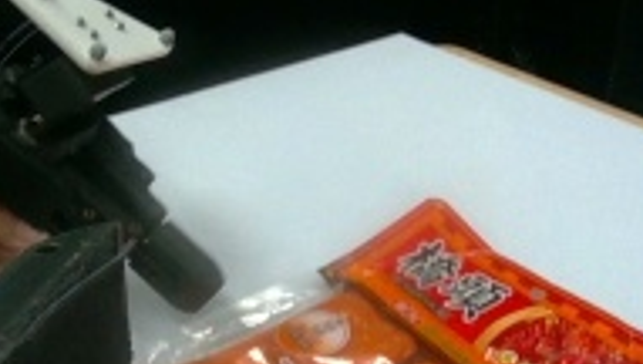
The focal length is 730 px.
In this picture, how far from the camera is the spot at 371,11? 159.3 centimeters.
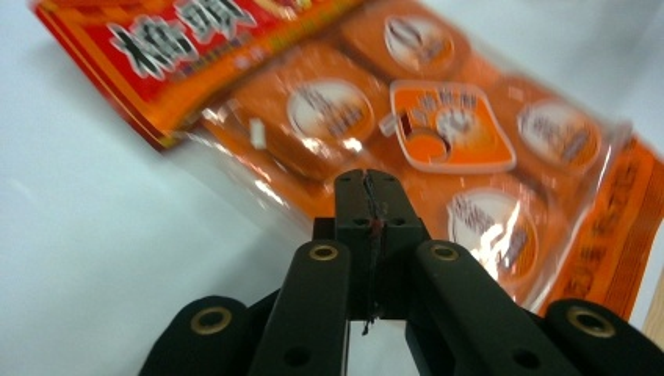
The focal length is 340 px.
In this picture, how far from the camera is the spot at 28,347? 11.1 centimeters.
